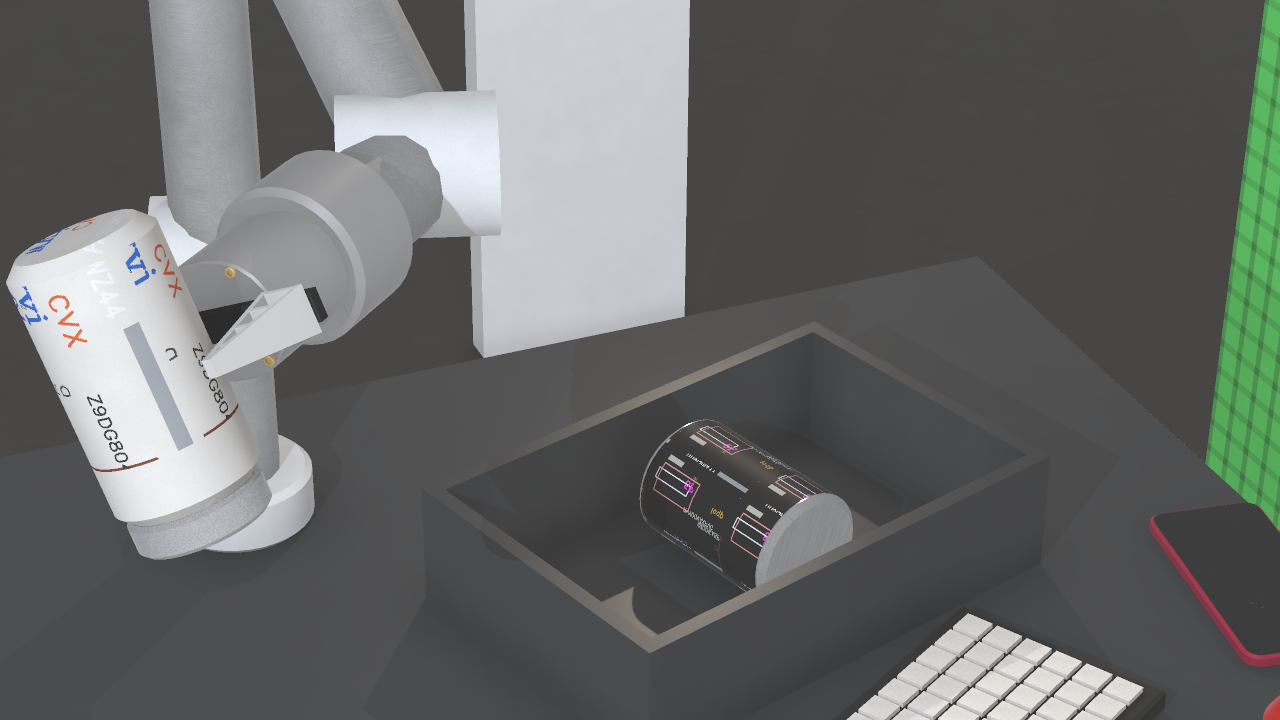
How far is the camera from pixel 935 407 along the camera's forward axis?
65.71 inches

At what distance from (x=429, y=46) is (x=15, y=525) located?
9.272ft

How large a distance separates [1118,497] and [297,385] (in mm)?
1974

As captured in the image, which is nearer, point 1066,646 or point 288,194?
point 288,194

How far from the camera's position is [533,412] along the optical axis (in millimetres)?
1797

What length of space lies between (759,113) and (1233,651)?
2719mm

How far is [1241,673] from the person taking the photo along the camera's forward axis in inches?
61.58

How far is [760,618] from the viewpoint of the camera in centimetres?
150.0

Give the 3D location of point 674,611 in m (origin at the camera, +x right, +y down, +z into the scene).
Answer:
(0.020, 0.143, 1.606)

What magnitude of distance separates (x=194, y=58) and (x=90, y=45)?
301.9 cm

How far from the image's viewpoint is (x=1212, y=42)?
14.692ft

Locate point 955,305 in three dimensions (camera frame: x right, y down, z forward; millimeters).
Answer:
(215, -37, 1920)

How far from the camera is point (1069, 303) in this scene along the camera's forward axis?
12.292 ft

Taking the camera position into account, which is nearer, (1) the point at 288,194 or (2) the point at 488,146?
(1) the point at 288,194

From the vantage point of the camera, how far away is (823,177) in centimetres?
406.1

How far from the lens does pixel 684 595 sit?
162.0 cm

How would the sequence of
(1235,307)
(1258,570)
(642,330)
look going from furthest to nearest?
(1235,307)
(642,330)
(1258,570)

